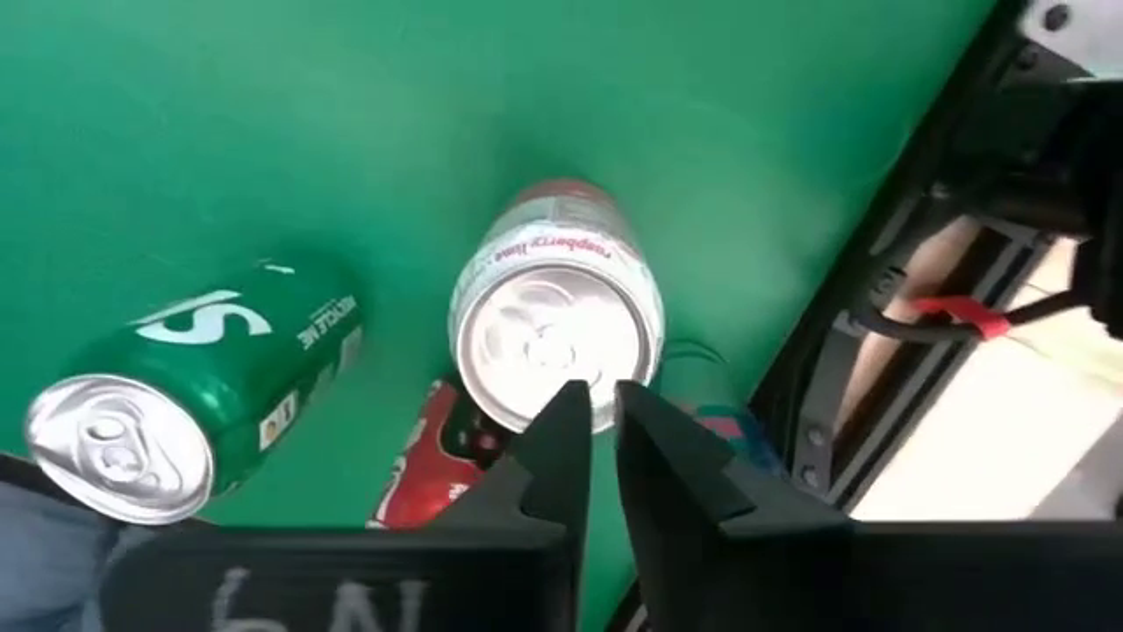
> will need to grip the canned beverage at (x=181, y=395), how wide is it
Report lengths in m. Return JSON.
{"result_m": 0.060}
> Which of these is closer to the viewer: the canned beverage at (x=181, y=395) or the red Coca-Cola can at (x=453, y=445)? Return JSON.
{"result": "canned beverage"}
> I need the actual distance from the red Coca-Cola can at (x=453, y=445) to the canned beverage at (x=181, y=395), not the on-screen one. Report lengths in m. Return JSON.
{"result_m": 0.088}
